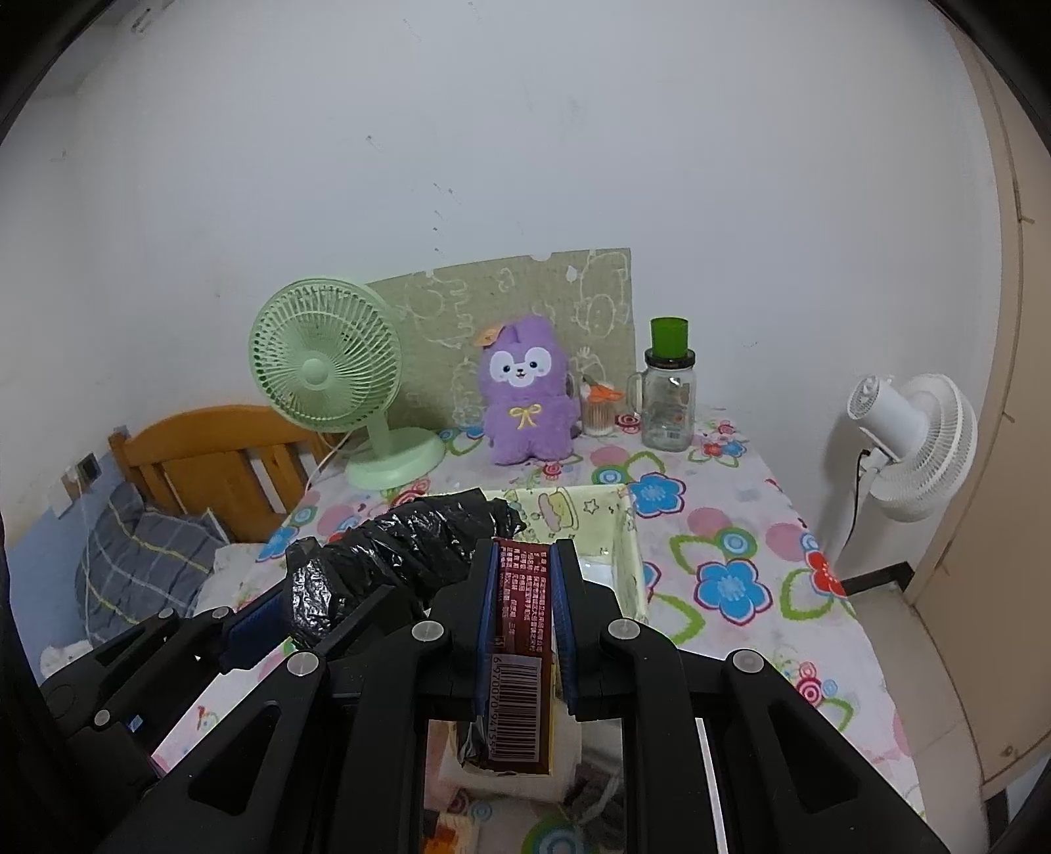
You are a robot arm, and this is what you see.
Suppose the image is a map with north at the top. Is the purple plush toy north of the barcode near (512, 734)? Answer in JSON.
=> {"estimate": "yes"}
Relative to the barcode, does the purple plush toy belong to the foreground or the background of the shot? Answer in JSON.
=> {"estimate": "the background"}
